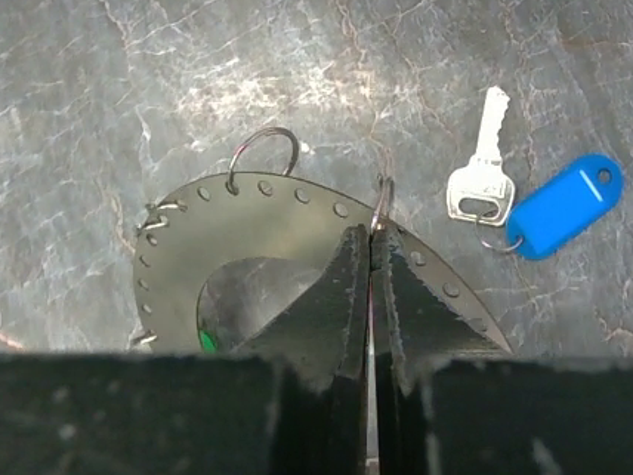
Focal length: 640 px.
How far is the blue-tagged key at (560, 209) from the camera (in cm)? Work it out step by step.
Actual size: about 4.8 cm
Opposite edges: (515, 243), (618, 166)
Apparent size = sqrt((618 - 515)^2 + (243 - 166)^2) = 129 px
Depth = focal length * actual size / apparent size = 640 * 4.8 / 129 = 23.8 cm
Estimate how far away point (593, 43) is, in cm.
24.1
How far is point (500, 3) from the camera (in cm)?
24.5
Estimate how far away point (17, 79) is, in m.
0.262
